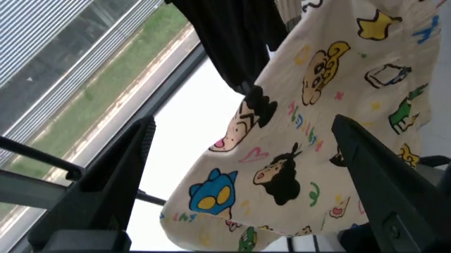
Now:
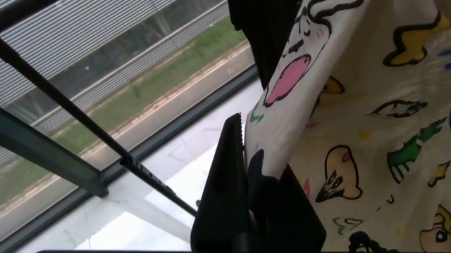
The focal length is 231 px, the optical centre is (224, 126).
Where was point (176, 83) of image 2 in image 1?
[135, 76]
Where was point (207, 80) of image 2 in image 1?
[168, 66]
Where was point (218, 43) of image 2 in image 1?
[169, 25]
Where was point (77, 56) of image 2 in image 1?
[12, 68]
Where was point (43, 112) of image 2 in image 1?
out of view
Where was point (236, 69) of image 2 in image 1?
[195, 48]
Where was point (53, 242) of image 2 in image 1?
out of view
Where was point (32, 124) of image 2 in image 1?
out of view
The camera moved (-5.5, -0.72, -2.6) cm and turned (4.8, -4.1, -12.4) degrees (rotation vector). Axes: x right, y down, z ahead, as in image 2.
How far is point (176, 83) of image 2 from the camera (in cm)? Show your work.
Match in image 1: (135, 76)
Lens distortion: small
Corrected for the turn = (135, 76) rotated by (-4.8, 4.1, 12.4) degrees = (165, 81)
Disparity in x = 165 - 176 = -11 px
Pixels from centre = 165 - 224 = -59 px
Depth = (focal length × move right - pixels from centre × move ahead) / disparity = (231 × (-5.5) - (-59) × (-2.6)) / (-11) = (-1270.5 - 153.4) / (-11) = -1423.9 / (-11) = 129.4 cm
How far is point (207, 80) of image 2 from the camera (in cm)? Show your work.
Match in image 1: (168, 66)
Lens distortion: small
Corrected for the turn = (168, 66) rotated by (-4.8, 4.1, 12.4) degrees = (198, 78)
Disparity in x = 198 - 207 = -9 px, too small to triangulate
Estimated depth ≈ 139.1 cm
